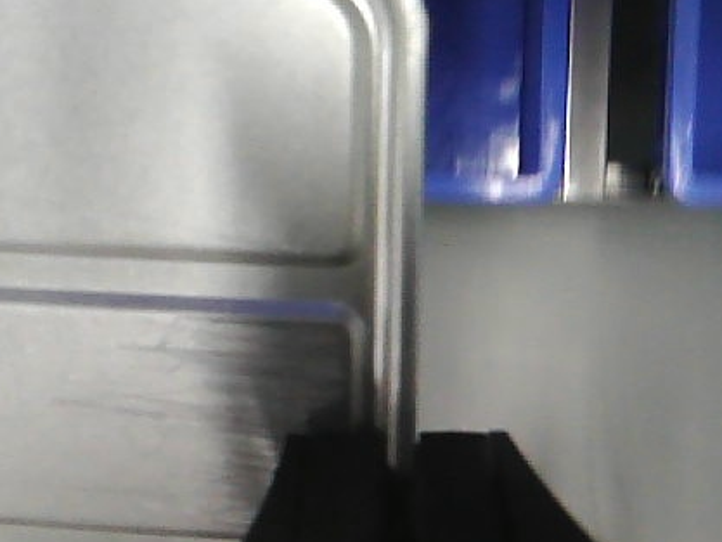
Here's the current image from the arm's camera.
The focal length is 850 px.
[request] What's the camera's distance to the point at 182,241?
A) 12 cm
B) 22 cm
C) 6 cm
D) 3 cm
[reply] A) 12 cm
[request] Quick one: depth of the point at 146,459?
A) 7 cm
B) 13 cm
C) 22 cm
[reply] B) 13 cm
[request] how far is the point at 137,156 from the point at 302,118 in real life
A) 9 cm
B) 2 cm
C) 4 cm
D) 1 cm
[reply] B) 2 cm
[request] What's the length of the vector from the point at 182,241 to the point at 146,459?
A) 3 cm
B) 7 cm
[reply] A) 3 cm
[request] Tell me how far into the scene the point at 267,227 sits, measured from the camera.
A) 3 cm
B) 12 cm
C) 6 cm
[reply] B) 12 cm
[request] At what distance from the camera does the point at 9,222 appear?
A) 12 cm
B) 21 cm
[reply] A) 12 cm
